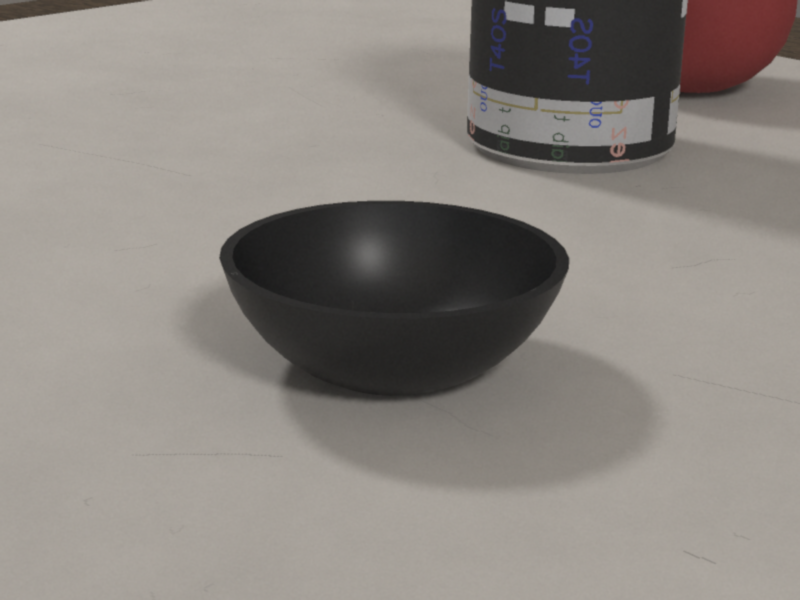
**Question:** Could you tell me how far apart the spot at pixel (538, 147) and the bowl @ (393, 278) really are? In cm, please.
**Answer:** 14.1 centimeters

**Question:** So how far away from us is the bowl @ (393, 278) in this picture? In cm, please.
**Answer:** 38.9 centimeters

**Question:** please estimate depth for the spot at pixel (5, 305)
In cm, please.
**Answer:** 39.6 centimeters

